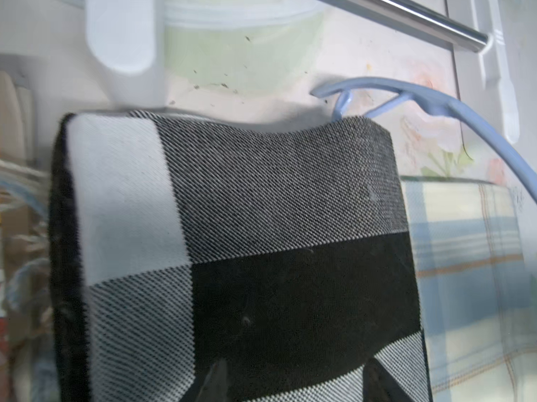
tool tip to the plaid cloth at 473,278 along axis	13.9 centimeters
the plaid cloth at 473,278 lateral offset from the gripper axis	18.9 centimeters to the right
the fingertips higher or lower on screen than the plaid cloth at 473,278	lower
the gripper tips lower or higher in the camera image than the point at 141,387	higher
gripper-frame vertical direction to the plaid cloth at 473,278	down
